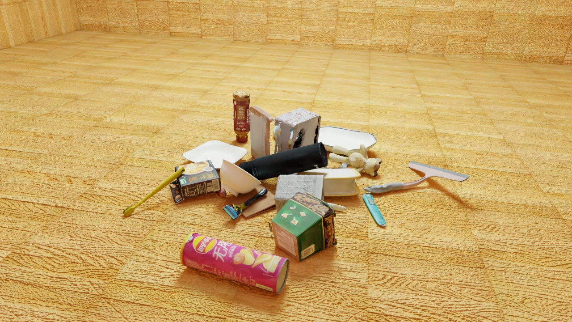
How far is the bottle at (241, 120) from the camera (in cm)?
139.2
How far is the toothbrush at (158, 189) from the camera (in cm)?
104.7
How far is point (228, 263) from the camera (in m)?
0.782
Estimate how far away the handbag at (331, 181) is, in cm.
116.4
